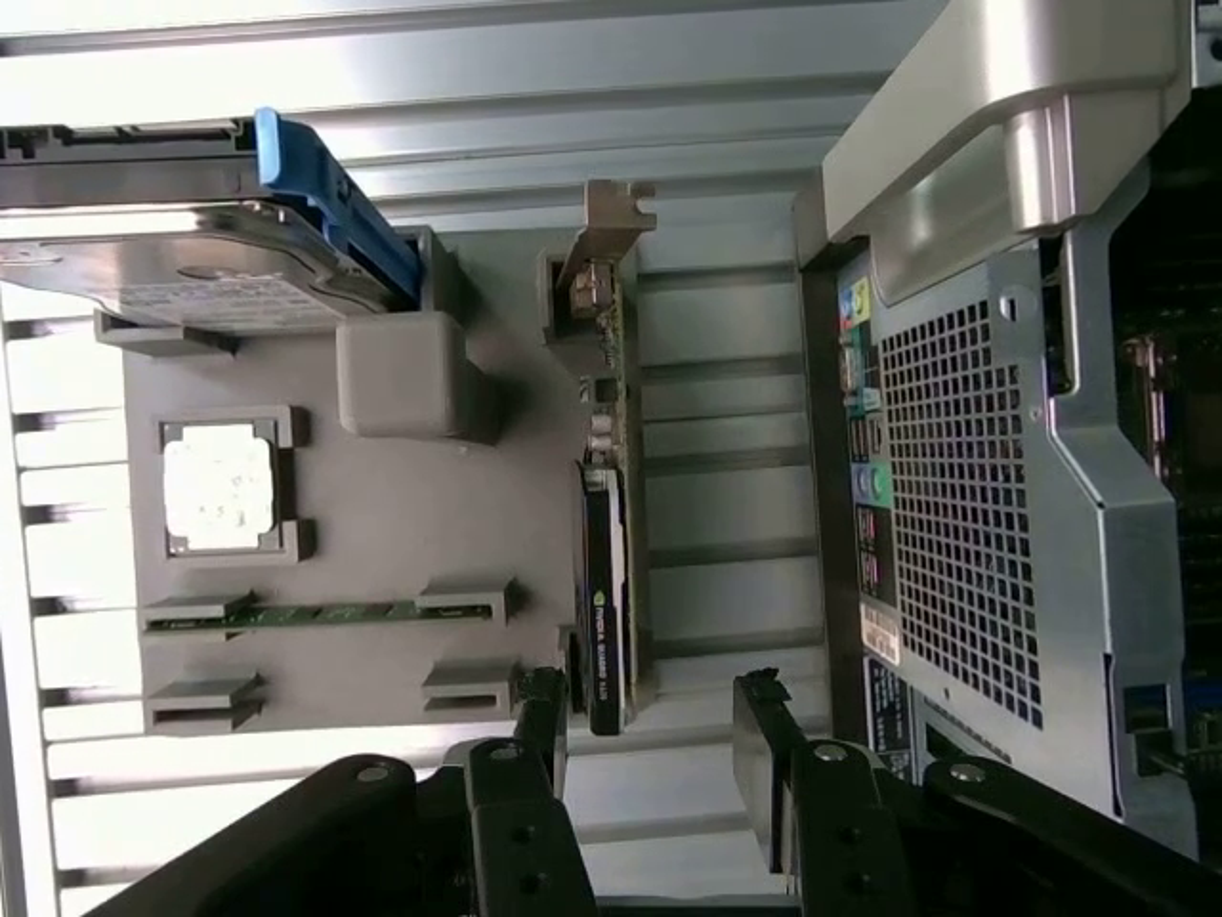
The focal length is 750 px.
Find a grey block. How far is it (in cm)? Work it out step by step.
Location: (409, 381)
Endpoints: (418, 312), (418, 438)
Span in the image = 438 - 312 = 126 px
True span: about 3.0 cm
Depth = focal length * true span / span in the image = 750 * 3.0 / 126 = 17.9 cm
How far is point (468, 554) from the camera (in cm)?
32.0
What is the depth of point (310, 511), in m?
0.318
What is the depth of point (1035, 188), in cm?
16.5
